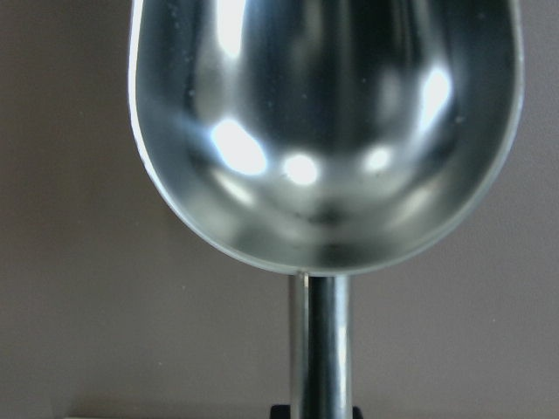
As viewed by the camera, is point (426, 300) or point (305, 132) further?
point (426, 300)

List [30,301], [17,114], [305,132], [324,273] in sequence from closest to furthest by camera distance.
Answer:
[324,273] → [305,132] → [17,114] → [30,301]

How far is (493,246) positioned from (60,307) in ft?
0.687

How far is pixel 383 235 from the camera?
11.7cm

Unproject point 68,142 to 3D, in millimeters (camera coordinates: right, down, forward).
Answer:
(-94, -29, 178)

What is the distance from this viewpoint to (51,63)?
0.169 meters

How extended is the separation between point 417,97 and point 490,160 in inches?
1.11

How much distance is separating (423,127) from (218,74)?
6.3cm

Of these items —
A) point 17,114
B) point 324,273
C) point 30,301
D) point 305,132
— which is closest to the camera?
point 324,273

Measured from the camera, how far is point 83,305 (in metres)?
0.200

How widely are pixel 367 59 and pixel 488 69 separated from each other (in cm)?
3.5

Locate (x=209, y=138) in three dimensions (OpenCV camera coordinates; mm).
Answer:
(-21, -21, 119)

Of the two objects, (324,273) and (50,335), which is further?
(50,335)

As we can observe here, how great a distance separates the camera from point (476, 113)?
11.9 cm

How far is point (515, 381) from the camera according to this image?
7.99 inches

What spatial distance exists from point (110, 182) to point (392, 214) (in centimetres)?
12.7

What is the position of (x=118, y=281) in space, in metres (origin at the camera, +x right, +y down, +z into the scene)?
(-0.079, 0.036, 0.196)

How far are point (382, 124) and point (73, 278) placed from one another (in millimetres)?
161

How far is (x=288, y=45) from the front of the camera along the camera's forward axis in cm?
12.3

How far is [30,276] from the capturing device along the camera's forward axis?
196 mm

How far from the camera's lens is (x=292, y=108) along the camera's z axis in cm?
12.4

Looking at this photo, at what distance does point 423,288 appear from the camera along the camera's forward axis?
19.1cm

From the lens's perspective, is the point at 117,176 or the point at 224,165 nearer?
the point at 224,165
